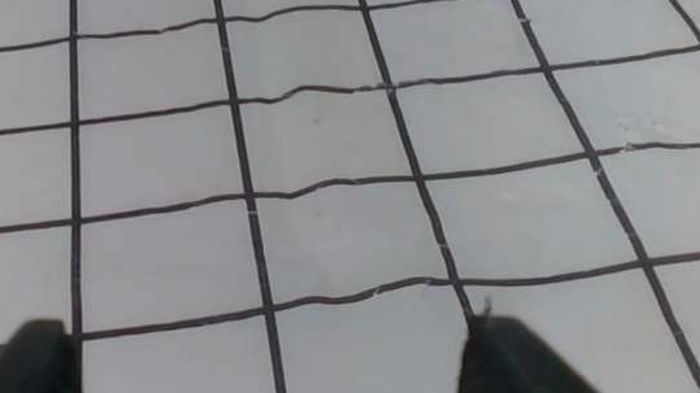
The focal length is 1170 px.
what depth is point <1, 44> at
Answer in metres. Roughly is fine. Around 0.37 metres.
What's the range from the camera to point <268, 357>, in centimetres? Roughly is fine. Around 29 centimetres.
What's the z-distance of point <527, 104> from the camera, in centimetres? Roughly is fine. Around 35 centimetres.
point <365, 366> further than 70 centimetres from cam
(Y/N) N.
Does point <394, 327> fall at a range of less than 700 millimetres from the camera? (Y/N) Y.
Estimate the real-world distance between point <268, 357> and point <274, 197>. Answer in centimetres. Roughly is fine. Around 5 centimetres.
